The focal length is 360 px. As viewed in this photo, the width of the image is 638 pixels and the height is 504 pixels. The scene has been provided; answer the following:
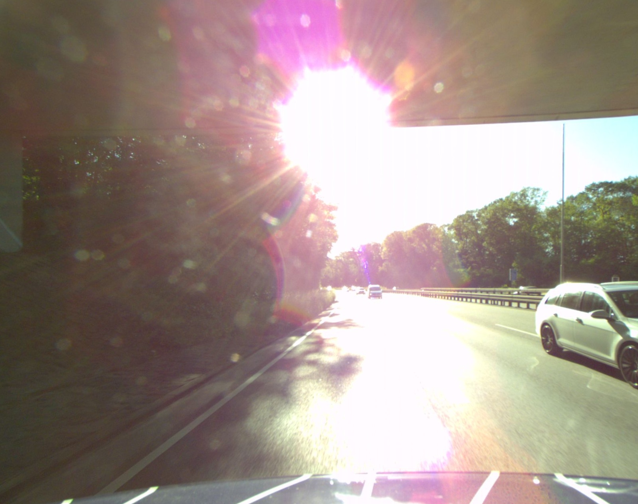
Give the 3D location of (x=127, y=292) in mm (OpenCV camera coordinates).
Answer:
(-6063, 1399, 12892)

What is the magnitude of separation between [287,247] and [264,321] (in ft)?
75.0

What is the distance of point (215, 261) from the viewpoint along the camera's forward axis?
1785cm

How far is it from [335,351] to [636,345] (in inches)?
256

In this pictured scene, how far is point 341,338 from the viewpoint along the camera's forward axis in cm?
1189

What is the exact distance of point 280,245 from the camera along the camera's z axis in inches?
1361

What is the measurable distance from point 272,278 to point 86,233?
54.0 ft

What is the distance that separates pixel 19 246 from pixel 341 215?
34492 mm

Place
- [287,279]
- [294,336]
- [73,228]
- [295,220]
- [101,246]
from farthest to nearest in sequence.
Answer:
[287,279], [295,220], [101,246], [73,228], [294,336]

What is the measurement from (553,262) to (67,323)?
84700 millimetres

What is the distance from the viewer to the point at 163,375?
7209 millimetres

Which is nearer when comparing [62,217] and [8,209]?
[8,209]

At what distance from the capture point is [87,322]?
1019cm

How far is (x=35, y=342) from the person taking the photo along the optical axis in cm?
827

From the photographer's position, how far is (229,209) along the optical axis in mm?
17910

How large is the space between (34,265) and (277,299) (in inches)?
354

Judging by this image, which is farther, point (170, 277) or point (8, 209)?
point (170, 277)

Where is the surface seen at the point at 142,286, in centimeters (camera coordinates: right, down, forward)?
(-617, 134, 1418)

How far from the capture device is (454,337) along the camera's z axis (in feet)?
34.5

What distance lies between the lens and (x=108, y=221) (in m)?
16.7

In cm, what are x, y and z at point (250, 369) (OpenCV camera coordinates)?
(-138, 252, 780)

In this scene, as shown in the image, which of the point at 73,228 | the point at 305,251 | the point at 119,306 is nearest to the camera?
the point at 119,306

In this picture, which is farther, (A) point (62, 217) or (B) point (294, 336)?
(A) point (62, 217)
